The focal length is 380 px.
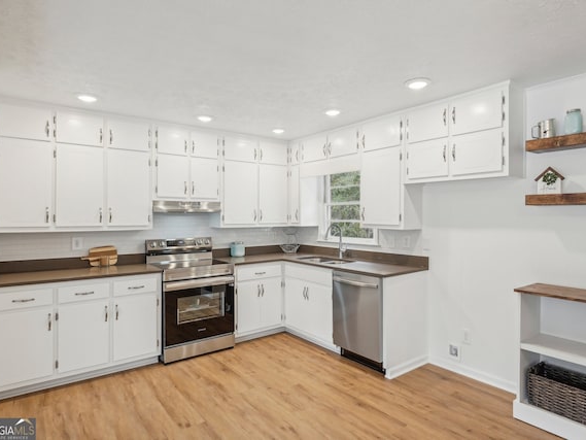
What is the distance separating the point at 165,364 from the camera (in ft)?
12.1

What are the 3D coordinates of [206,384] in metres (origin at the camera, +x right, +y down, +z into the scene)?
(-0.75, 1.43, 3.27)

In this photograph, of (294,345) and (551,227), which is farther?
(294,345)

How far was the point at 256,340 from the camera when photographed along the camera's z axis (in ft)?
14.4

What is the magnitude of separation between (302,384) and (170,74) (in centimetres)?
270

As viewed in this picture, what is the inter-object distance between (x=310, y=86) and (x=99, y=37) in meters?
1.47

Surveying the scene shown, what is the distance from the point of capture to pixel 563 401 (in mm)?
2452

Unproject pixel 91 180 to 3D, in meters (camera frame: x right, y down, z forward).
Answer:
(-1.93, -0.37, 3.63)

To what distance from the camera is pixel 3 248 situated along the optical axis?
136 inches

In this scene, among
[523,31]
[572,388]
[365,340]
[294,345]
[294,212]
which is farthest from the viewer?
[294,212]

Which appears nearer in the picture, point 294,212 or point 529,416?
point 529,416

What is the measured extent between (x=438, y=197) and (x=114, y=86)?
9.73ft

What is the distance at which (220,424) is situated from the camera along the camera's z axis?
8.73 ft

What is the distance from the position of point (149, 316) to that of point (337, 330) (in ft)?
6.04

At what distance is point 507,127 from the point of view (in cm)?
279

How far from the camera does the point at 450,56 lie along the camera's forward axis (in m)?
2.38

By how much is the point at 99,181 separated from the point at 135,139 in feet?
1.85

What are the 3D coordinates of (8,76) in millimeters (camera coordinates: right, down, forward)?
(-2066, -1041, 2777)

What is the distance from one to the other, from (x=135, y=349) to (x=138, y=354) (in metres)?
0.06

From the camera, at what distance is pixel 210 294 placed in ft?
13.1

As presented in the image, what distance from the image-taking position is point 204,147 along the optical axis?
4.33 meters

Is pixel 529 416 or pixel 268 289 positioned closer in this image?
pixel 529 416

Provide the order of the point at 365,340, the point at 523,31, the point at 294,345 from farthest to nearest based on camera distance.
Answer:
the point at 294,345
the point at 365,340
the point at 523,31
